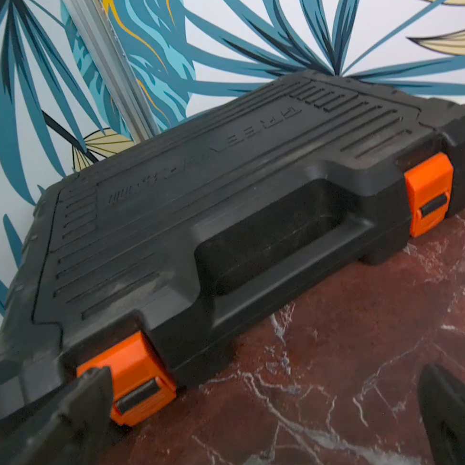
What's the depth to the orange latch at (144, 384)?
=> 18.3 cm
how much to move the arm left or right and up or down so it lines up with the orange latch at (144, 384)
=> 6.8 cm to the left, 8.4 cm down
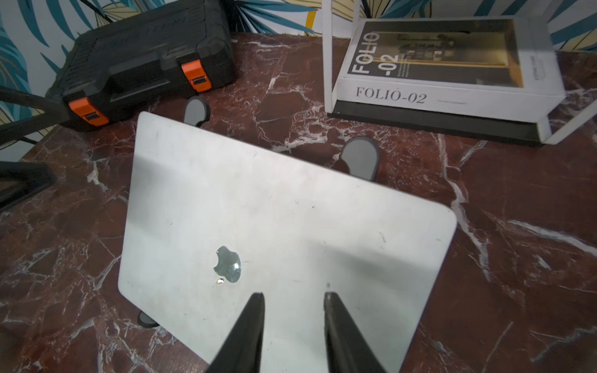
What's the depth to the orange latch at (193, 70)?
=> 40.2 cm
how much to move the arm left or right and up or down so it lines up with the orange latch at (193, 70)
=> 19.5 cm to the left, 8.8 cm up
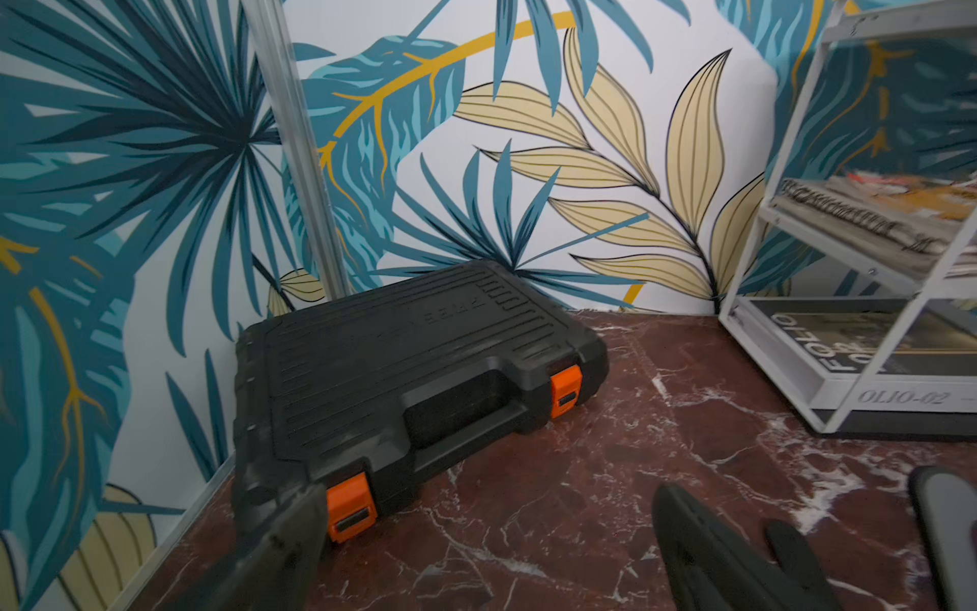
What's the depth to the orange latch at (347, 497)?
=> 26.1 cm
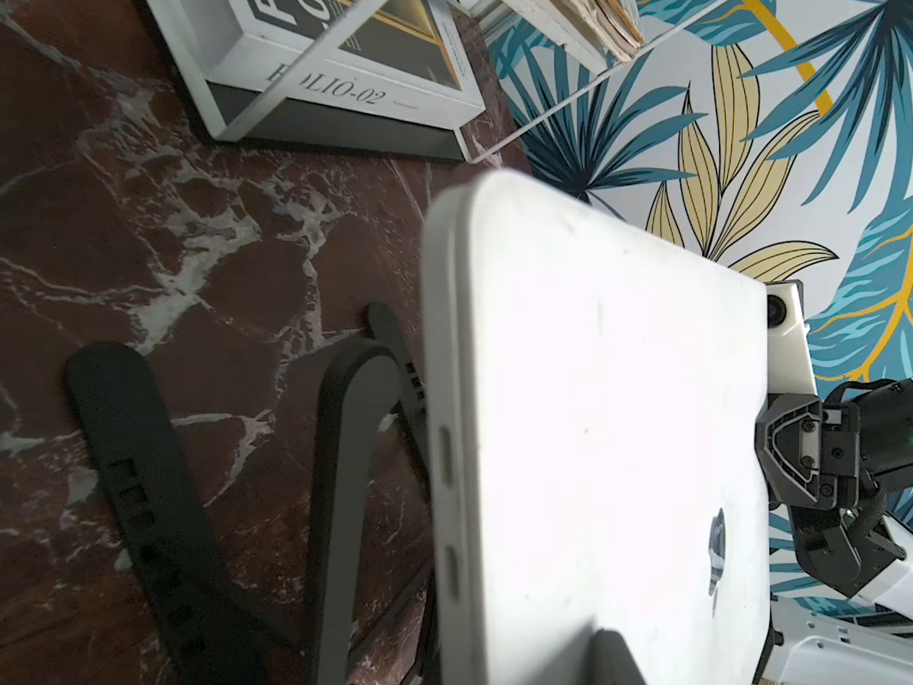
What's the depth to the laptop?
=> 8.8 cm
